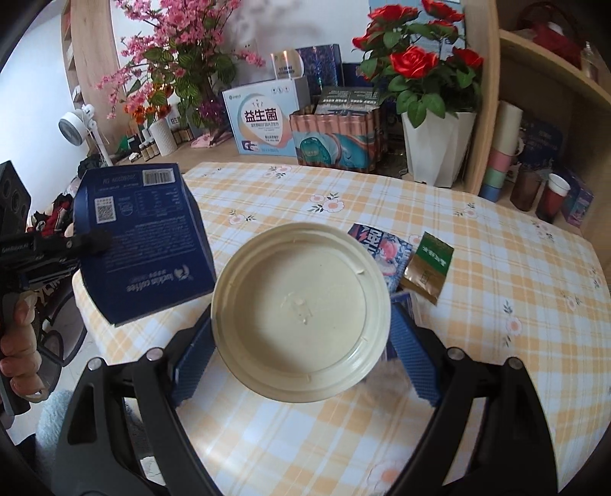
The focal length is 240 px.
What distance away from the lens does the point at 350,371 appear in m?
0.102

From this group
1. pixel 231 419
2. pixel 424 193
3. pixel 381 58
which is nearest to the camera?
pixel 231 419

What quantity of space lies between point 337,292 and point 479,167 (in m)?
0.439

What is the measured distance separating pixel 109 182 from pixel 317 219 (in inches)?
12.34

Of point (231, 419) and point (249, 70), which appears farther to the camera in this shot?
point (249, 70)

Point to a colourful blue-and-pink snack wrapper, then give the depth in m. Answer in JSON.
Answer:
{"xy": [393, 251], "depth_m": 0.292}

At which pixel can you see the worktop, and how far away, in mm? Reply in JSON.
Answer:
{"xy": [496, 289], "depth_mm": 243}

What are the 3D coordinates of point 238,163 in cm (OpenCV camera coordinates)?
(-19.1, -23.2, 62.4)

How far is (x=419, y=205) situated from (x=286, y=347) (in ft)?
1.227

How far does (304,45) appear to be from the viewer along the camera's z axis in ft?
2.049

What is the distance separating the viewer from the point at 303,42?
617mm

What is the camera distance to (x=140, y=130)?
1.260 metres

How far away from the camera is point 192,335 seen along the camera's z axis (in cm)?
8.4

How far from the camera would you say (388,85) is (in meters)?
0.341

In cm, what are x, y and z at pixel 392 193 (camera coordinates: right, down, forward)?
(16.8, -10.0, 42.4)

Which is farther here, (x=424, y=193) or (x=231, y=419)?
(x=424, y=193)

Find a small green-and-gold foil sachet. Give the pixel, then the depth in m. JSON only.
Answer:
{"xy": [427, 267], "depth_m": 0.276}

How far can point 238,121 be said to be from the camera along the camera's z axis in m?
0.661

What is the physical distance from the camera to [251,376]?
0.099 metres

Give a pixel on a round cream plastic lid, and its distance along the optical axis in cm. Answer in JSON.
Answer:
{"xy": [301, 305], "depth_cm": 11.5}

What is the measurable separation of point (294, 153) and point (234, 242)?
1.290 feet
